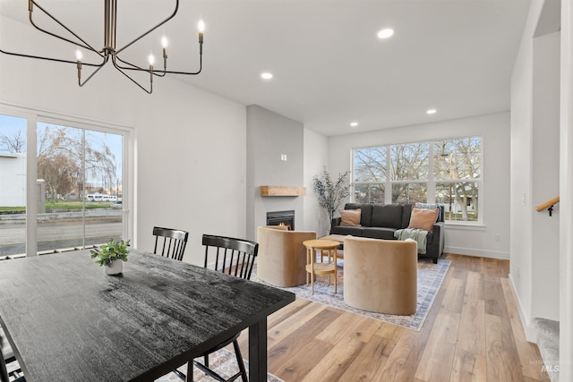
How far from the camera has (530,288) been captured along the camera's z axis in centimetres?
213

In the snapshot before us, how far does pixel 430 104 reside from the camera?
4457 mm

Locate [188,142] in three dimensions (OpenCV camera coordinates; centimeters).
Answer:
(-136, -67, 376)

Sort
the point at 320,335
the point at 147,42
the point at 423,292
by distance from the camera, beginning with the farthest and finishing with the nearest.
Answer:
the point at 423,292, the point at 147,42, the point at 320,335

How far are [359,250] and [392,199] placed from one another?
384cm

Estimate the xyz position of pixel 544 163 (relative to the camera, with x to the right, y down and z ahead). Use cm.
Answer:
(198, -21, 207)

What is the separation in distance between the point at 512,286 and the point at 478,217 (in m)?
2.27

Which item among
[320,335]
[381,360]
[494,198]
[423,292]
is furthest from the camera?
[494,198]

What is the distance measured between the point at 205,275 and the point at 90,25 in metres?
2.53

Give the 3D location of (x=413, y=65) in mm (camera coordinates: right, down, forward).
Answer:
(1473, -1457, 3148)

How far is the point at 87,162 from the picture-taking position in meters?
2.92

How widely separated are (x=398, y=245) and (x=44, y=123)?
3594 millimetres

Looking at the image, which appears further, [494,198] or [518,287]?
[494,198]

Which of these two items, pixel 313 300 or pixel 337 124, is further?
pixel 337 124

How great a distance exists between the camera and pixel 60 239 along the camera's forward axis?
8.87 ft

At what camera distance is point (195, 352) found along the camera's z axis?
797mm

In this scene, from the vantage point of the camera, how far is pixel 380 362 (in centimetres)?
188

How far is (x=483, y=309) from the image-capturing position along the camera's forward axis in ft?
8.97

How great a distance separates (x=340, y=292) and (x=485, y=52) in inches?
120

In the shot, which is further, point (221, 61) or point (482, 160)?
point (482, 160)

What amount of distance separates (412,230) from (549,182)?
279 centimetres

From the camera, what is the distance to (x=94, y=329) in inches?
34.7

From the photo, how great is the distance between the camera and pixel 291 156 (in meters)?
5.40
